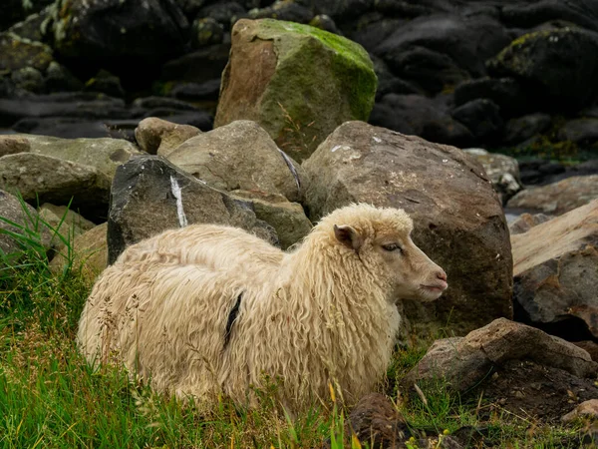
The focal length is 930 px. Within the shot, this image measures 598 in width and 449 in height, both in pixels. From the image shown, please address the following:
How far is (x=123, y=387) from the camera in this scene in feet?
17.4

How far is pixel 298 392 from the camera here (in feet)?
17.7

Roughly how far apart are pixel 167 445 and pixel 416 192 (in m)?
3.81

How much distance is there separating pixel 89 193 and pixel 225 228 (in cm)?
270

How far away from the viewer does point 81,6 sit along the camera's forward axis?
26156 millimetres

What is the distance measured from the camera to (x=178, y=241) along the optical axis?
6277 mm

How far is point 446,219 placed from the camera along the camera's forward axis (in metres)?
7.55

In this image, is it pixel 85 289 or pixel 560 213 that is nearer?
pixel 85 289

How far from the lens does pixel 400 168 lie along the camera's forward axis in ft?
26.3

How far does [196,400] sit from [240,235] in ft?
4.62

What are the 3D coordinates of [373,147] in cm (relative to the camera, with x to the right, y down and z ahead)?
(66, -69, 830)

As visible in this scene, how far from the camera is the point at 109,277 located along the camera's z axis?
6266 millimetres

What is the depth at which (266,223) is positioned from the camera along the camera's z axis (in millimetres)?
7660

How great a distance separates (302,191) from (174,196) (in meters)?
1.66

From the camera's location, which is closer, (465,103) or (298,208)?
(298,208)

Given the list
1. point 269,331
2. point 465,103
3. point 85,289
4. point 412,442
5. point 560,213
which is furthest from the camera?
point 465,103

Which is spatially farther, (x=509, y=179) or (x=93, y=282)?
(x=509, y=179)

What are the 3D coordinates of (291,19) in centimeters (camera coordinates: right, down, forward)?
(-23, -630, 2852)

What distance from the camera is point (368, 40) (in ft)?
99.2

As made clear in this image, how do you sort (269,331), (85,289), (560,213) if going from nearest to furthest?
(269,331) → (85,289) → (560,213)

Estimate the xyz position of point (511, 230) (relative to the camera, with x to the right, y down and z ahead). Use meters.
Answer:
(2.64, 0.08, 11.52)

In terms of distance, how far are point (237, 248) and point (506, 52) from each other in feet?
72.4

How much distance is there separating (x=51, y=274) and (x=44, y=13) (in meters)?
23.9
